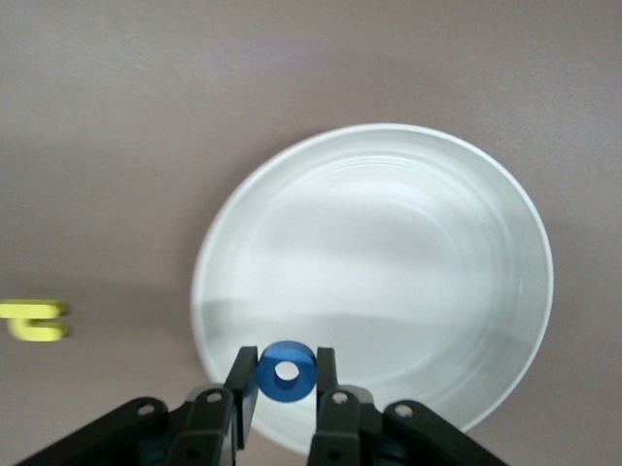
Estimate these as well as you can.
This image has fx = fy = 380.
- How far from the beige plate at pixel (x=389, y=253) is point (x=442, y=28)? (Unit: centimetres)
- About 12.5 centimeters.
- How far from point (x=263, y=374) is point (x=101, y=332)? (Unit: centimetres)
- About 13.4 centimeters.
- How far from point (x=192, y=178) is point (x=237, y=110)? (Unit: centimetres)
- About 4.5 centimeters.
